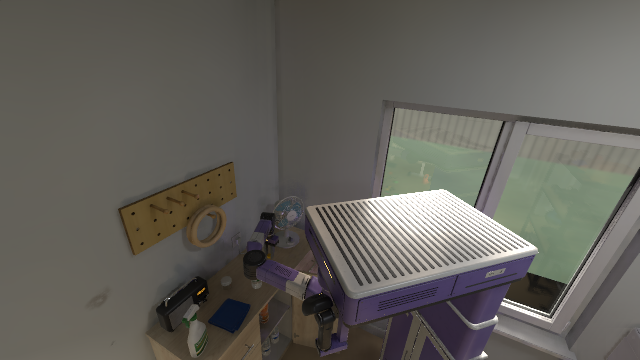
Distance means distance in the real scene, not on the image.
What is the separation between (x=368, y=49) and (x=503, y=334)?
76.82 inches

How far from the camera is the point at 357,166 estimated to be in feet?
5.849

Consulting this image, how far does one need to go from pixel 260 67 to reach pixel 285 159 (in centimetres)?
68.0

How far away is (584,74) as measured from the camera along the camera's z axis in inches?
44.52

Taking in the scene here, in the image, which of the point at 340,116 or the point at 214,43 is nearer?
the point at 214,43

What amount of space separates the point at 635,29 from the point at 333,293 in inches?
60.18

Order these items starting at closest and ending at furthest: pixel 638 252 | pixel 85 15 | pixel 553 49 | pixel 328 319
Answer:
pixel 328 319 → pixel 85 15 → pixel 553 49 → pixel 638 252

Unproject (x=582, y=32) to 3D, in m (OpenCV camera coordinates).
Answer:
(1.087, -0.611, 1.089)

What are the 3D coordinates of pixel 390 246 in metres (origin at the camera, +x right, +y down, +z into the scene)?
(0.247, 0.233, 0.920)

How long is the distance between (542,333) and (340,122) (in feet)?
6.140

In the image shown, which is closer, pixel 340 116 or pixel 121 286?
pixel 121 286

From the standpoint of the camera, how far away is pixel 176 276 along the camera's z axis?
1.447 meters

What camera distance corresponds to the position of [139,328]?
1315mm

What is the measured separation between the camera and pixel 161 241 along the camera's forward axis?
131.2cm

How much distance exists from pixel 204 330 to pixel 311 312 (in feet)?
2.484

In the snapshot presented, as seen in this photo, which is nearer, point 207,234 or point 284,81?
point 207,234

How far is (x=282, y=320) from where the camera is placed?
208.5 cm

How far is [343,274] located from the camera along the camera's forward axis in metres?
0.791

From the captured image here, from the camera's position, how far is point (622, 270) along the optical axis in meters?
1.340

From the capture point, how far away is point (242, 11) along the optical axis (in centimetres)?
143.0

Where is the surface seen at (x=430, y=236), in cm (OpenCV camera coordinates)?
(41.3, 21.1, 98.3)

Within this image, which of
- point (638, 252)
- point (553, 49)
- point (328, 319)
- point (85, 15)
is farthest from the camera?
point (638, 252)

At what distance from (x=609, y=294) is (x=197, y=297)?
2.188 meters
